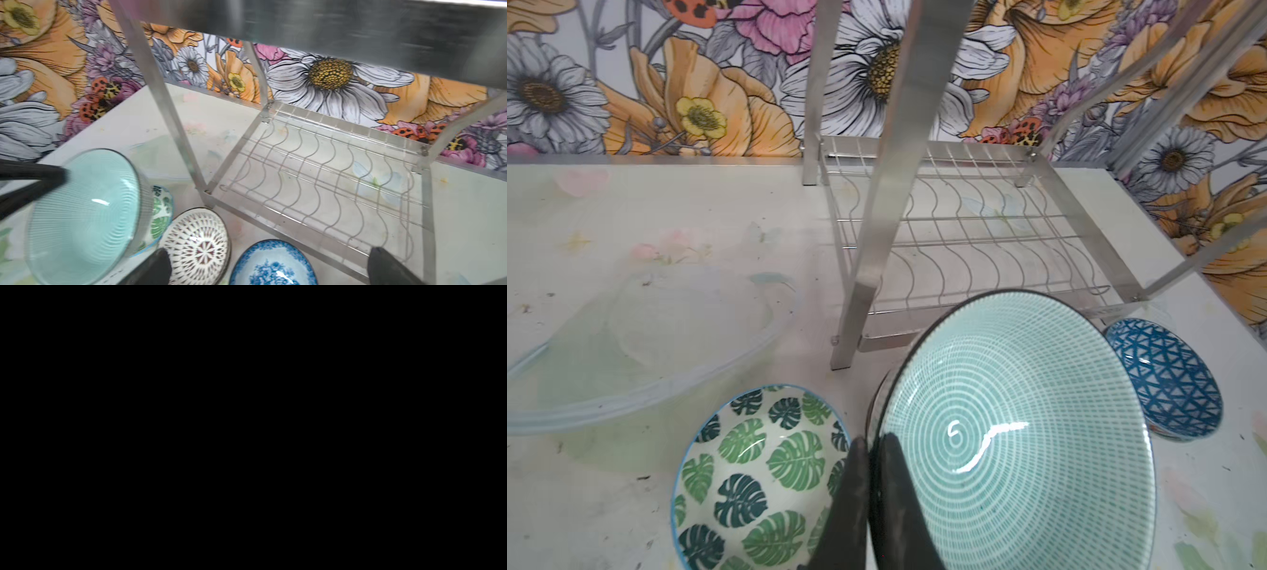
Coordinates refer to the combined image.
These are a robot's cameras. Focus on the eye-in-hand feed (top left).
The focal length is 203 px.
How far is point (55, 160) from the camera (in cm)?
50.9
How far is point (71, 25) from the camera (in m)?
0.53
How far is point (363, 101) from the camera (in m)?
0.50
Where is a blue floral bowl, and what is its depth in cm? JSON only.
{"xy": [273, 280], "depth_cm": 30.3}
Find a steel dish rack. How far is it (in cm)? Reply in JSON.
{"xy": [324, 177], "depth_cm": 45.2}
